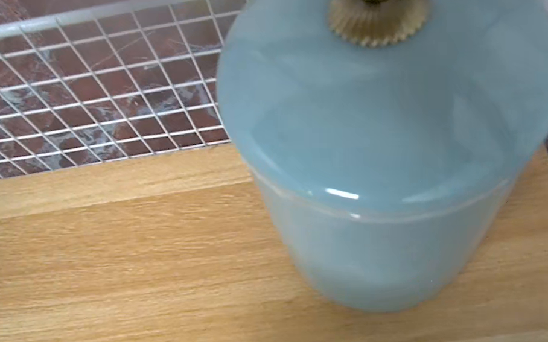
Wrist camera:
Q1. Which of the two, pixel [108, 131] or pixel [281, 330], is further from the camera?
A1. pixel [108, 131]

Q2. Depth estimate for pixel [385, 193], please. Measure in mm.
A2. 82

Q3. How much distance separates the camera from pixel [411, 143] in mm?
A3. 84

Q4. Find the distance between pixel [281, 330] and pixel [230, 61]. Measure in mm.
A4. 97

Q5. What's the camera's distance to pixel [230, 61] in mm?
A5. 103

